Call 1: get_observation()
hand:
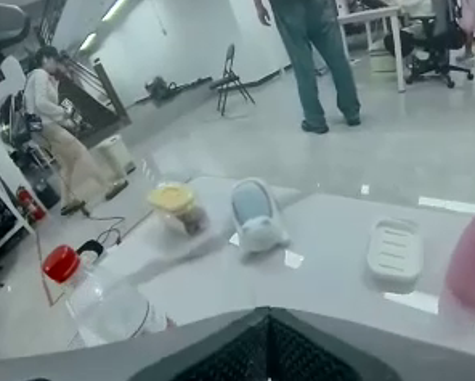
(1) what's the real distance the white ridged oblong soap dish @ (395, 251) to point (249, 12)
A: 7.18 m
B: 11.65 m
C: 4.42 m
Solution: C: 4.42 m
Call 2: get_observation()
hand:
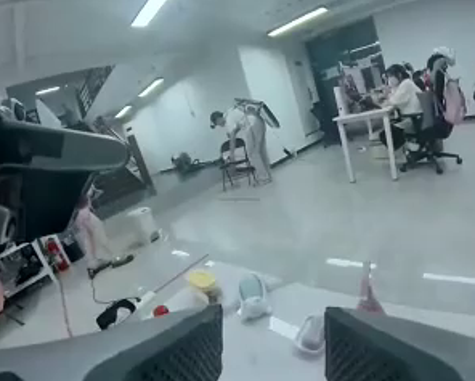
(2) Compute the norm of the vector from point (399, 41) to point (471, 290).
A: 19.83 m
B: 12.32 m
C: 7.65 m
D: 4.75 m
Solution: D: 4.75 m
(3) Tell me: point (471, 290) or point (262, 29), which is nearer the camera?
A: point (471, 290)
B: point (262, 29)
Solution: A: point (471, 290)
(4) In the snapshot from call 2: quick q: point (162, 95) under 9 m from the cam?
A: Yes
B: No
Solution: A: Yes
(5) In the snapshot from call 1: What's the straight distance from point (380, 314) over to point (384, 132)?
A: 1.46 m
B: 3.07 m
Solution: A: 1.46 m
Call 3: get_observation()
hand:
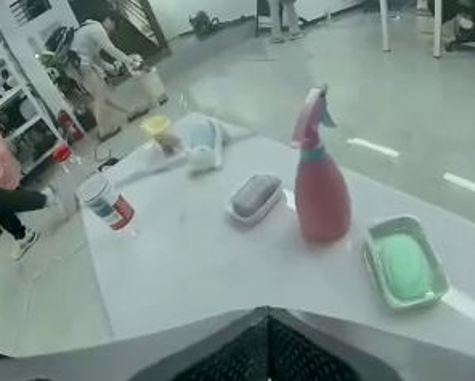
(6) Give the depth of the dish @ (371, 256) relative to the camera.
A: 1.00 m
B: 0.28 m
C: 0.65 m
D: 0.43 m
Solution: B: 0.28 m
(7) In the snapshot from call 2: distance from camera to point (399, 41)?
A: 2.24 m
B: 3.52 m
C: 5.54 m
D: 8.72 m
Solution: B: 3.52 m
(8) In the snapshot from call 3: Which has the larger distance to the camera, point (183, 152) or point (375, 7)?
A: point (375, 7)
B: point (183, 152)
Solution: A: point (375, 7)
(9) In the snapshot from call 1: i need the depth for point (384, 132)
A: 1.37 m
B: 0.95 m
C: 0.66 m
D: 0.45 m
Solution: A: 1.37 m
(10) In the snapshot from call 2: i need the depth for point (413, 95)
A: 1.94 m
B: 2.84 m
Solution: A: 1.94 m
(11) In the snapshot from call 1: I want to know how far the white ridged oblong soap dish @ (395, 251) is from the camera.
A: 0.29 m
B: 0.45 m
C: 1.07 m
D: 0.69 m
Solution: A: 0.29 m
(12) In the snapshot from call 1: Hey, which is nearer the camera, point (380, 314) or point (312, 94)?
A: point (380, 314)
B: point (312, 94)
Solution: A: point (380, 314)
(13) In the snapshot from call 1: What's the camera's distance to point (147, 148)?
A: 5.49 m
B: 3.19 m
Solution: B: 3.19 m
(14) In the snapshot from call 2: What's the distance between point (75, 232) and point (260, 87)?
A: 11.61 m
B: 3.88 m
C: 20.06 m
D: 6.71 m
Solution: B: 3.88 m
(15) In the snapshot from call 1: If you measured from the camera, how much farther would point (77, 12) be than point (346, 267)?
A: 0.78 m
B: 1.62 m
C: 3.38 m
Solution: C: 3.38 m
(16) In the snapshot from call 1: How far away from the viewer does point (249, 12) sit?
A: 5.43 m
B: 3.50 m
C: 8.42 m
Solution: B: 3.50 m
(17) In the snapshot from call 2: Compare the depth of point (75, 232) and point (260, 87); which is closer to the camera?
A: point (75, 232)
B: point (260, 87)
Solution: A: point (75, 232)
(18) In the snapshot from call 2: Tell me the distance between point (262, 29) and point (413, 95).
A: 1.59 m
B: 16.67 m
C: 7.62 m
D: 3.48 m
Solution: D: 3.48 m
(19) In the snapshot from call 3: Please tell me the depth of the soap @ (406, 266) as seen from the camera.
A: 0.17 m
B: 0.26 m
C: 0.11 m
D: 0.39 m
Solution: B: 0.26 m
